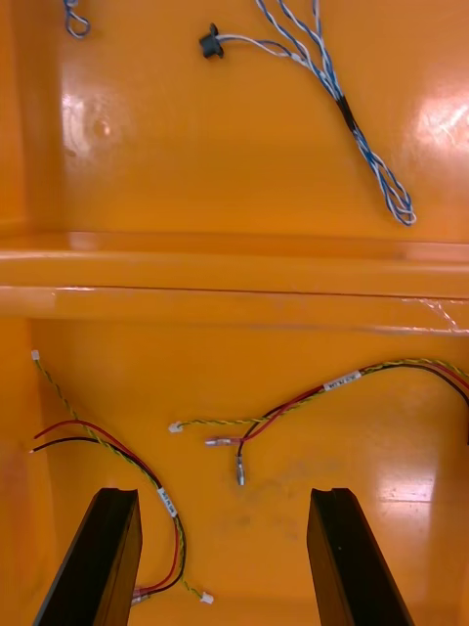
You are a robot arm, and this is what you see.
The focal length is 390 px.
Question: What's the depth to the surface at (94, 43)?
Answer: 19.8 centimeters

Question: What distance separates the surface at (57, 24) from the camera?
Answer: 19.6 centimeters

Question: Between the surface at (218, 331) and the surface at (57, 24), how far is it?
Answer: 18.3 centimeters

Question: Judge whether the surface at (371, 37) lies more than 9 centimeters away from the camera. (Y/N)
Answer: Y

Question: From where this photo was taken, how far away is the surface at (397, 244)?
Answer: 21.5 centimeters

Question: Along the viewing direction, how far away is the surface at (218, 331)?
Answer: 23.5 centimeters

